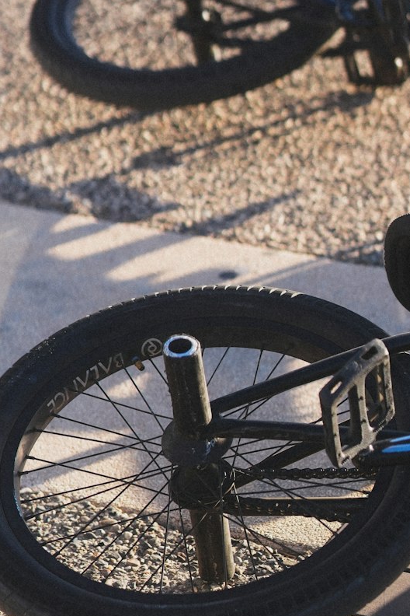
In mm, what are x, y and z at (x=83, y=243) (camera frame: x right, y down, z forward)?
(-378, -200, 3922)

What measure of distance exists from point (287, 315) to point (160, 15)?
2862 mm

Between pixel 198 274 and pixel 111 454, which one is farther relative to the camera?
pixel 198 274

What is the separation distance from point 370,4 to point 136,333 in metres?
1.93

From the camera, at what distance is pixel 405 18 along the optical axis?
4027 mm

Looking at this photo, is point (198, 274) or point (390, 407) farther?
point (198, 274)

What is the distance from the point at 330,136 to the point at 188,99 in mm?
561

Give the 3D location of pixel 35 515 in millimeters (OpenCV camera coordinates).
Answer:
(-376, 459, 2820)

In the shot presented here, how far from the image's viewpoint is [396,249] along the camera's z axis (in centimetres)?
245

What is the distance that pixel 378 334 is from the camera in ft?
8.05

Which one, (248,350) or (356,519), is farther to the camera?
(248,350)

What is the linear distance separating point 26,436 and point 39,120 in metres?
2.32

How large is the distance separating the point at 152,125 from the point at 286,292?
6.71ft

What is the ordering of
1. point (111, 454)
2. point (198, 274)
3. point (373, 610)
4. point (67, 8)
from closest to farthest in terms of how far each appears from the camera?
1. point (373, 610)
2. point (111, 454)
3. point (198, 274)
4. point (67, 8)

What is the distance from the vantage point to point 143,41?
4.93 metres

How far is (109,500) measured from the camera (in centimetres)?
301

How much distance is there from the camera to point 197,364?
2218mm

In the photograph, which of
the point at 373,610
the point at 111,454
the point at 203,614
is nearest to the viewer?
the point at 203,614

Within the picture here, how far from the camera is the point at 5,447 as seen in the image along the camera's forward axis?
2394 mm

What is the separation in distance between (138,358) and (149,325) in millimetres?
73

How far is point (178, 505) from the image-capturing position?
2.46 m

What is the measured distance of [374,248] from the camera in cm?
384

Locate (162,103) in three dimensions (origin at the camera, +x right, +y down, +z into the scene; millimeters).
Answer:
(-138, -664, 4079)
